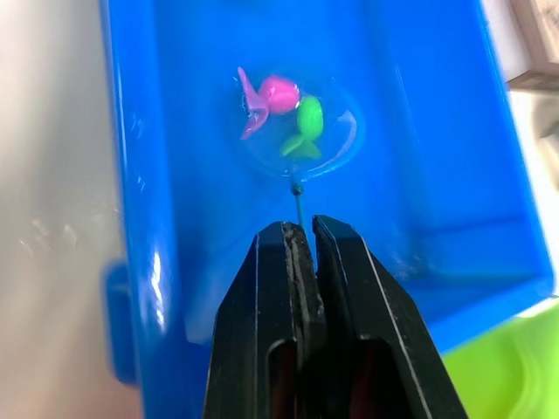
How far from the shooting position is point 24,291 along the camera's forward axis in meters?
0.12

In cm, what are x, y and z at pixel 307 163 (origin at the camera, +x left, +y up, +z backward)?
(-1.5, 2.2, -17.6)

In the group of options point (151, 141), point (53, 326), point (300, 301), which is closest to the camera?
point (300, 301)

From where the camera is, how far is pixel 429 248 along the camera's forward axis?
207 mm

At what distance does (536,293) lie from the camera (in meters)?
0.16

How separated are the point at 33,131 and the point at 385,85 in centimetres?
18.8

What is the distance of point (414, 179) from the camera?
20.9 centimetres

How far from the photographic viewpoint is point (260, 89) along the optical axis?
6.61 inches

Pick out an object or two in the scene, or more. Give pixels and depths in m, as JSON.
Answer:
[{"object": "green fish", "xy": [307, 117], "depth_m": 0.168}, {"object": "pink fish", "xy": [275, 93], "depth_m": 0.163}]

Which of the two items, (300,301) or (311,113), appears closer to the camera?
(300,301)

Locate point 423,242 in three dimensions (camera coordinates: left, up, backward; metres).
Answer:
(-0.088, -0.022, -0.209)

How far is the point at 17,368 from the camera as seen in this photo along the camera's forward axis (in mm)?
122

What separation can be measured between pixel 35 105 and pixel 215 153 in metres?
0.08

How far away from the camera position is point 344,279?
0.07 metres

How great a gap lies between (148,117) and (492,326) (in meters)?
0.16

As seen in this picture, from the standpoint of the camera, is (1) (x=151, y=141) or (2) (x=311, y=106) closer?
(1) (x=151, y=141)

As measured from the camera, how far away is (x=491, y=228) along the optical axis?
0.18 m

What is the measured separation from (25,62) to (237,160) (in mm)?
96
